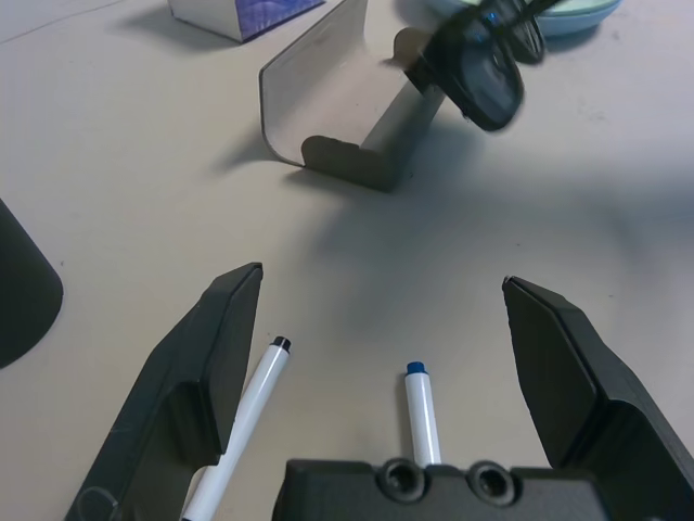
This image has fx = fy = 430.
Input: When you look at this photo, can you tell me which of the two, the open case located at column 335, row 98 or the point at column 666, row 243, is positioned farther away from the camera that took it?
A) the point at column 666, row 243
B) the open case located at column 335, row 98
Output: B
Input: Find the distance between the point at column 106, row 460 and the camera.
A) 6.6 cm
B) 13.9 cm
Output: A
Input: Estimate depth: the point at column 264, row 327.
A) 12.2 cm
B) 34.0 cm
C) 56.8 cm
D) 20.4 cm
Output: D
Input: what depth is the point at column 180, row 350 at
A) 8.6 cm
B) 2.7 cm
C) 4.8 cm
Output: A
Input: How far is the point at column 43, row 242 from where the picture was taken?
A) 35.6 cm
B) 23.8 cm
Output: B
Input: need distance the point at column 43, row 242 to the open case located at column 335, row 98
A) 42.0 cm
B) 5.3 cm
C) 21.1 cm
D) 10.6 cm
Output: C
